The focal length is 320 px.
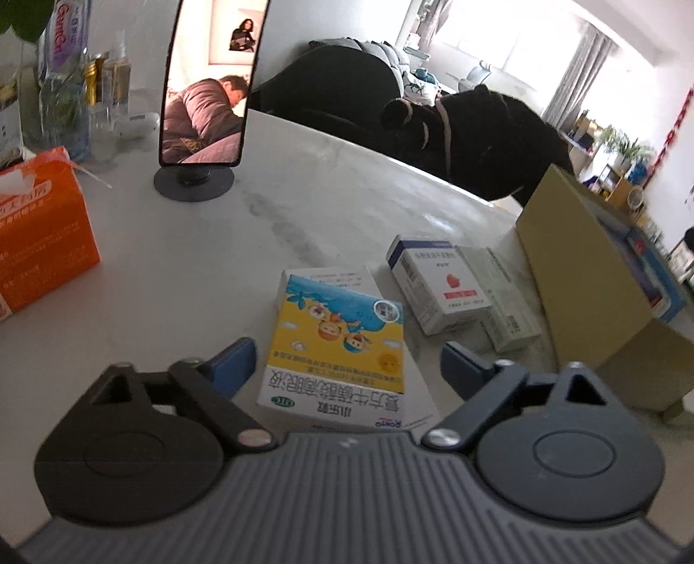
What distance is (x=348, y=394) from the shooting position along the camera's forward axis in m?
0.135

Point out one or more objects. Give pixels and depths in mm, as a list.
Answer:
- white marble counter (195, 242): 236 mm
- slim pale-green carton (505, 303): 265 mm

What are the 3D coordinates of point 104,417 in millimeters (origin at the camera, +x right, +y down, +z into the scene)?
(-59, 35, 55)

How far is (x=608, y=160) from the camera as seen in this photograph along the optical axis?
2.386 m

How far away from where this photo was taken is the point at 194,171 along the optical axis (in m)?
0.289

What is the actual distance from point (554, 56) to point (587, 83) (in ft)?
1.909

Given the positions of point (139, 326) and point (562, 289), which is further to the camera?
point (562, 289)

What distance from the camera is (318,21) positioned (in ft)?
3.295

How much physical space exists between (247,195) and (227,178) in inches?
1.33

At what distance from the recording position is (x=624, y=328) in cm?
18.5

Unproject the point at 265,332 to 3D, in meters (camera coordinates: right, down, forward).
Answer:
(-0.055, 0.039, 0.203)

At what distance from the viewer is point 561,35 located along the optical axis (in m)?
2.644

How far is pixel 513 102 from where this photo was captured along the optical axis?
82.7 centimetres

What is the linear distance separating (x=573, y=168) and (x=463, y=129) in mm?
407

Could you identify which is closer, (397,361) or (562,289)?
(397,361)

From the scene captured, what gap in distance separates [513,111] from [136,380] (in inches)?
41.98

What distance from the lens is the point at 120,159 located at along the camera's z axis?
0.920 ft
